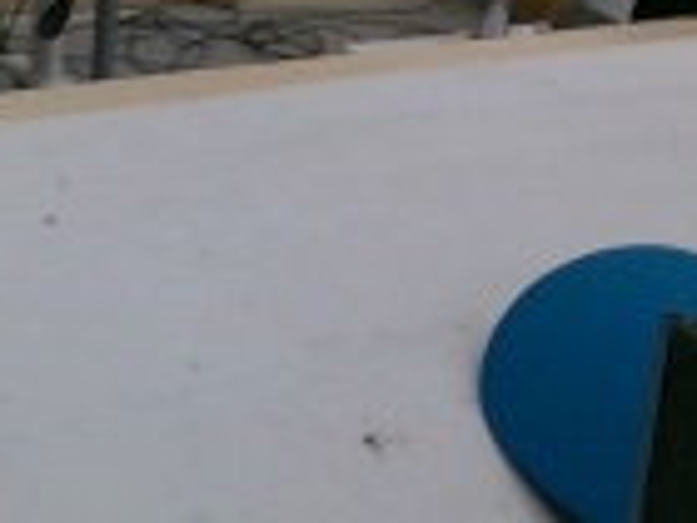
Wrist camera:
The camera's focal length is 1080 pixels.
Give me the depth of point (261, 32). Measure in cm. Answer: 280.9 cm
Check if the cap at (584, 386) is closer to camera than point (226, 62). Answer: yep
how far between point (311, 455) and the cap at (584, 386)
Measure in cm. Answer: 7.7 cm
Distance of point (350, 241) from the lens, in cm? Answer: 41.1 cm
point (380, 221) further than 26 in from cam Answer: nope
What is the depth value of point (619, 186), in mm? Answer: 503 mm
